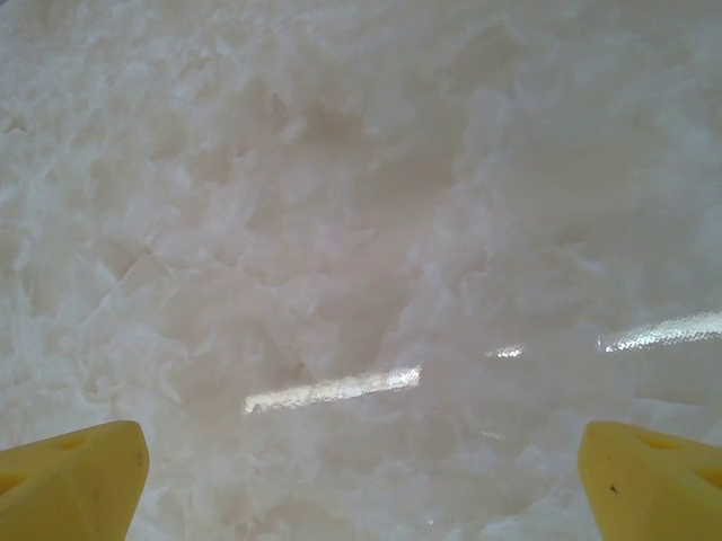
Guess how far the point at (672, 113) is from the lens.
17.7 centimetres
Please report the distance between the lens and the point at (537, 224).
19.2 centimetres
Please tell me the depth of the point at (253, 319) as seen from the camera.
24.0 centimetres
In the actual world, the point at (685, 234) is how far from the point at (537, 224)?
5.5 centimetres
